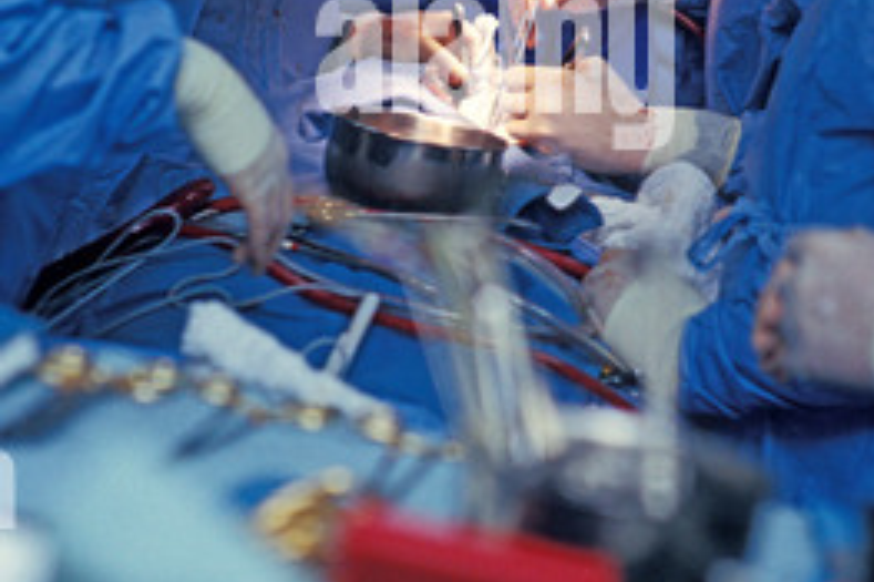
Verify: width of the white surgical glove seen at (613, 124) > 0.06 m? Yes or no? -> yes
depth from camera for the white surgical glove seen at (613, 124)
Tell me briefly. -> The white surgical glove seen at (613, 124) appears at a camera distance of 2298 mm.
